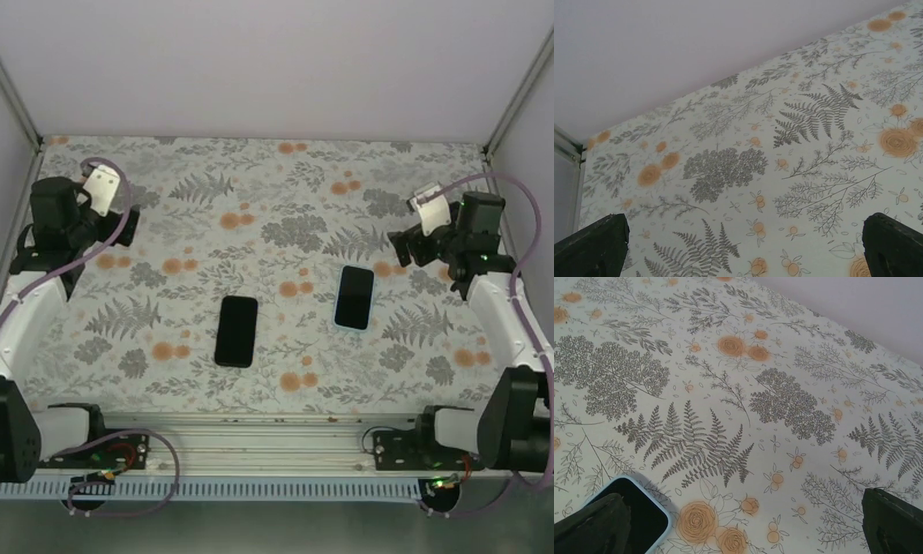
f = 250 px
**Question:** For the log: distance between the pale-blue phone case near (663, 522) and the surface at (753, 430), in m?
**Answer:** That's roughly 0.141m.

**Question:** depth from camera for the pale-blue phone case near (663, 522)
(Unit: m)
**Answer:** About 0.233m.

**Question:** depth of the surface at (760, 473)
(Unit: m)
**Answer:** About 0.281m from the camera.

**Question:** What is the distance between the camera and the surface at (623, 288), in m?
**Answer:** Depth: 0.375m.

